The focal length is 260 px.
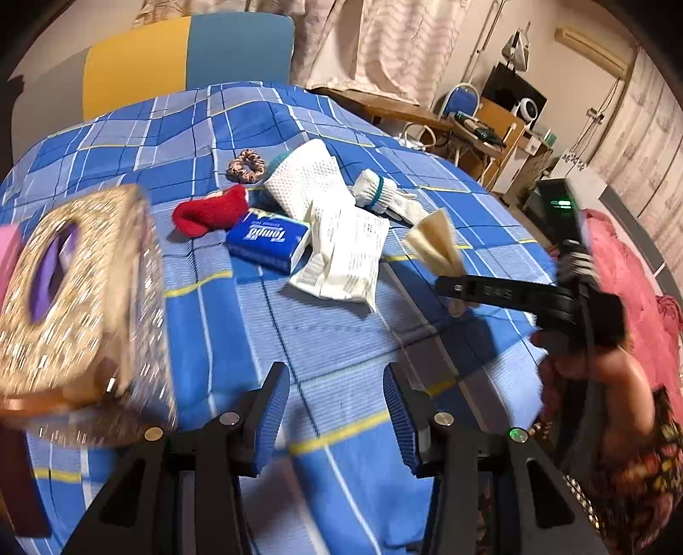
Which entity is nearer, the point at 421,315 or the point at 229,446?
the point at 229,446

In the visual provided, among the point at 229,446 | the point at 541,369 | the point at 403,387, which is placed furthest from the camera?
the point at 541,369

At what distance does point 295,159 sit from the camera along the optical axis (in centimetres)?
26.8

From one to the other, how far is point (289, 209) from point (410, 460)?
10.39 inches

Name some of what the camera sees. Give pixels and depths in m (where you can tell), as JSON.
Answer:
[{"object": "red sock", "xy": [209, 214], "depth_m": 0.243}, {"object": "glittery gold box", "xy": [73, 308]}, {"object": "blue tissue pack", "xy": [267, 239], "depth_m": 0.240}, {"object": "white packet", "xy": [346, 256], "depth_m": 0.235}, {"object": "white mesh cloth", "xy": [307, 179]}, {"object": "scrunchie", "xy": [246, 165], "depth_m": 0.352}]

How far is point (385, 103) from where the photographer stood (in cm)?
83.4

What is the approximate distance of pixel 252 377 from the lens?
168 mm

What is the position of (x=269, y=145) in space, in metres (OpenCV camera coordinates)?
(-0.122, -0.285, 0.421)

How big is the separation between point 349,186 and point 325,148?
0.09m

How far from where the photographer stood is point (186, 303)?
207 mm

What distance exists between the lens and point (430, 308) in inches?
10.41

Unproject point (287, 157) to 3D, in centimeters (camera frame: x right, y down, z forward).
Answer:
(-5.6, -16.4, 27.2)

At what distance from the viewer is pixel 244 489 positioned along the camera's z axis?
13.1 cm

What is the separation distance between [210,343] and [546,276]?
21.58 inches

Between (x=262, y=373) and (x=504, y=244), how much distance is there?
453 millimetres

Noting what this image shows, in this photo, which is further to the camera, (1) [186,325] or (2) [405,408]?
(1) [186,325]

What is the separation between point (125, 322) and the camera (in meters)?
0.09

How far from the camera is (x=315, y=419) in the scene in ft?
0.58
